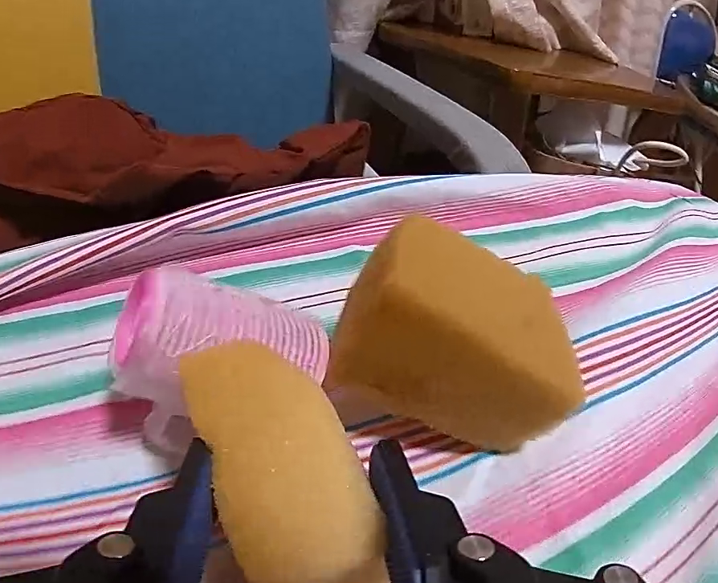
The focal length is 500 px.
nearer to lens (the point at (99, 406) / the point at (277, 395)) = point at (277, 395)
d(the point at (414, 183), the point at (524, 279)) (centimeters) = 12.4
depth difference (the point at (414, 183) farther than the point at (387, 279)) (centimeters) = 13.2
est. distance the point at (463, 515) to the point at (491, 50) (centimeters) = 83.8
straight-line distance the point at (387, 279) to the point at (99, 406) (centimeters) = 12.3
the point at (491, 50) distance from viewpoint (centimeters) = 78.8
the point at (463, 515) camera range (centimeters) = 15.1
